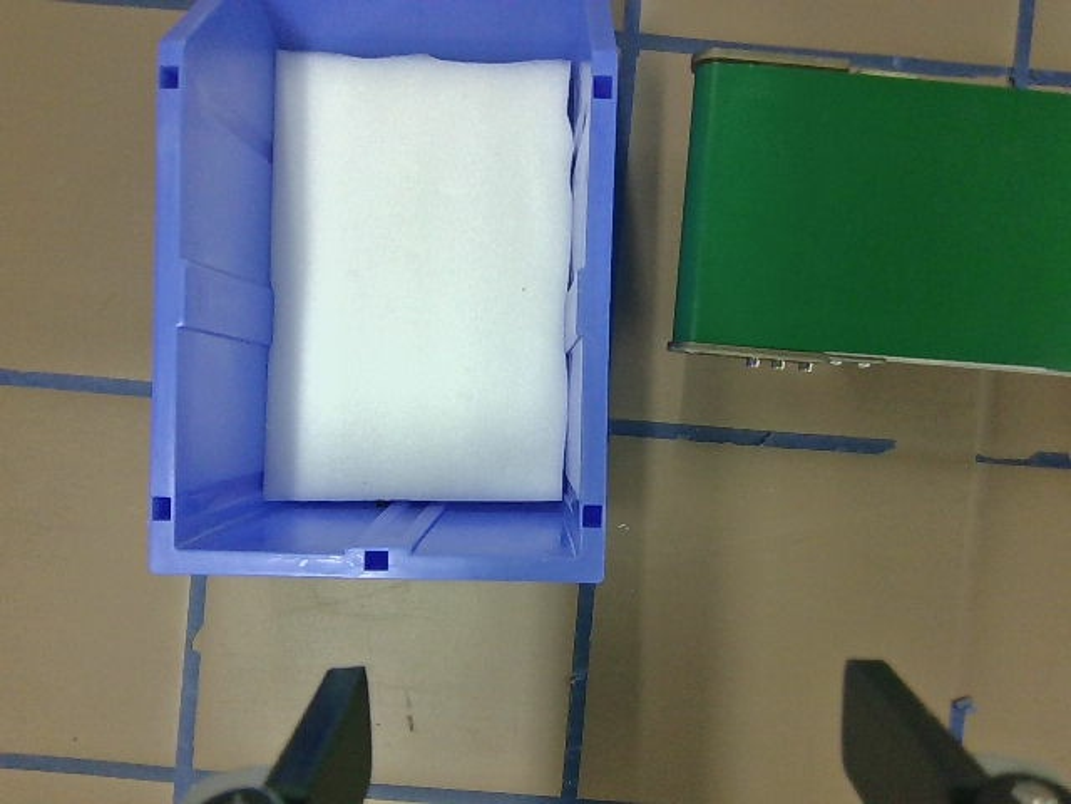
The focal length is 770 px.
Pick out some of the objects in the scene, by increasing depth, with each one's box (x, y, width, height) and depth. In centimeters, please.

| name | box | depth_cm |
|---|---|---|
| blue plastic bin | [149, 0, 468, 581] | 37.4 |
| green metal box | [671, 54, 400, 318] | 40.8 |
| white foam sheet | [264, 52, 308, 449] | 44.2 |

